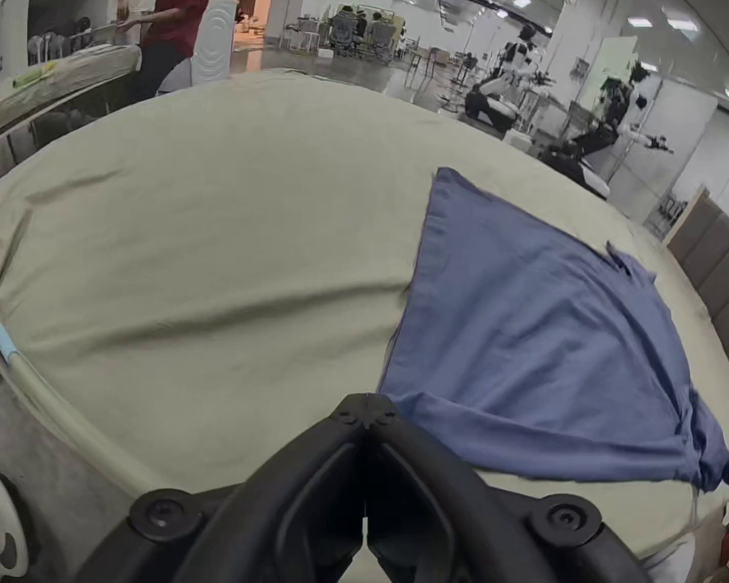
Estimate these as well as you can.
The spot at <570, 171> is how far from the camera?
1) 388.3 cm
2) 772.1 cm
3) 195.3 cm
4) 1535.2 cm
3) 195.3 cm
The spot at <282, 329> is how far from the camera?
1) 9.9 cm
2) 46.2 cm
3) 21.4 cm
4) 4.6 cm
3) 21.4 cm
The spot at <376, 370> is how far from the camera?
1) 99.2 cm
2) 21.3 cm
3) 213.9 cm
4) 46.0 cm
2) 21.3 cm
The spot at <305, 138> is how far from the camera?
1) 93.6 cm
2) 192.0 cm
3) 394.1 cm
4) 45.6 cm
4) 45.6 cm
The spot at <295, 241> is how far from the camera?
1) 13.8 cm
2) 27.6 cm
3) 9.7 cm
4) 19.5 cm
2) 27.6 cm
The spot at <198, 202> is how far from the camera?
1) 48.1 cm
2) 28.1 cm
2) 28.1 cm
